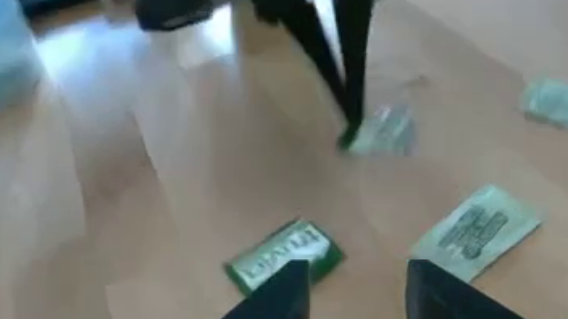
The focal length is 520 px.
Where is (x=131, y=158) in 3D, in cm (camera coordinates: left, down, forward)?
(10.2, 0.0, 35.1)

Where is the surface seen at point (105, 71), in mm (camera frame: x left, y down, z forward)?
(147, -72, 438)

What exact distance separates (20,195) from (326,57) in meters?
0.220

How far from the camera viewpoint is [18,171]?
1.187 ft

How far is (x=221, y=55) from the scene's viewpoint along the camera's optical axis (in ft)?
1.394

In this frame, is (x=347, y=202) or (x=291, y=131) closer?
(x=347, y=202)

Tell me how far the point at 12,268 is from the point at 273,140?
0.564 ft

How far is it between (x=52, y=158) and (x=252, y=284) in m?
0.191

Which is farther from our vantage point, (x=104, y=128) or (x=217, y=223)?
(x=104, y=128)

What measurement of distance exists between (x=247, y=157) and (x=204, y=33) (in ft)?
0.553

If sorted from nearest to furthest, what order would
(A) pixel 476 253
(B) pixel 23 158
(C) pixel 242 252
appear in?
(A) pixel 476 253 → (C) pixel 242 252 → (B) pixel 23 158

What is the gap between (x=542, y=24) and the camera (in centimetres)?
38.0

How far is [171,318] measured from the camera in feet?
0.837

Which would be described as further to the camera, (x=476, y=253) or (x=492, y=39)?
(x=492, y=39)

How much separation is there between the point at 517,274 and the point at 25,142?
339 mm

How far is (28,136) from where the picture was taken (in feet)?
1.280

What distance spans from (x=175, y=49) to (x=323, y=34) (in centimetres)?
20.7

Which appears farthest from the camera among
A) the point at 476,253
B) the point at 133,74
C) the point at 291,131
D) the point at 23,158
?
the point at 133,74

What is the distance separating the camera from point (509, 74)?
34.7 cm

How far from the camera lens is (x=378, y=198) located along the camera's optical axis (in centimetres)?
28.8

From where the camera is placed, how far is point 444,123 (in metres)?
0.324

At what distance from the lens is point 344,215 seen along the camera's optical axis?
0.933ft

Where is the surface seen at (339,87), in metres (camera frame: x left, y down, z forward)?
(-0.030, -0.038, 0.282)
